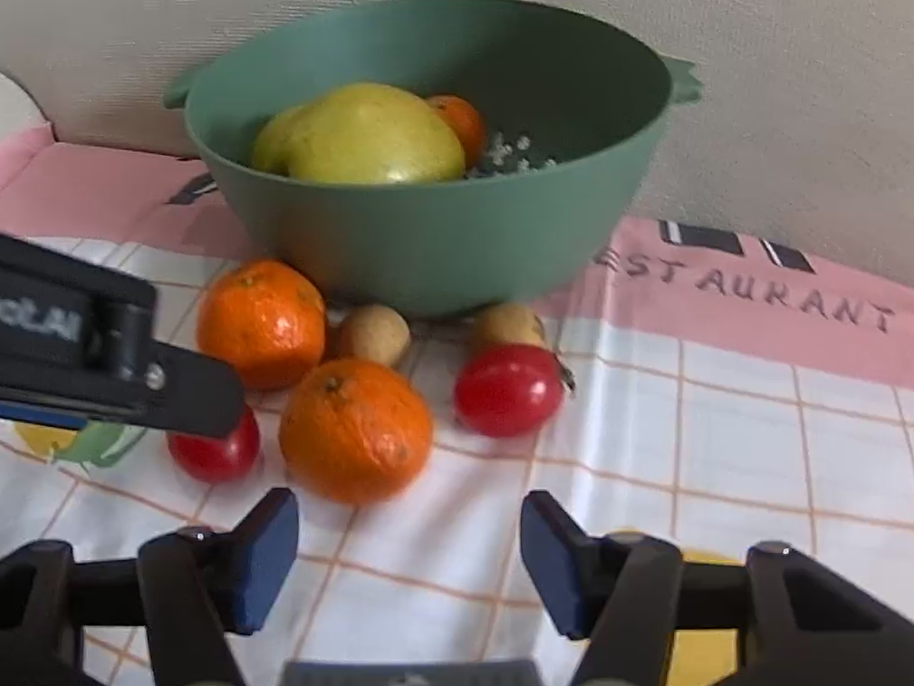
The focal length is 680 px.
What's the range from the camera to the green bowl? 31.6 cm
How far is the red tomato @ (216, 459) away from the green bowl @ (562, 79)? 24.5 cm
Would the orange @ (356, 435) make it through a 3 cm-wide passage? no
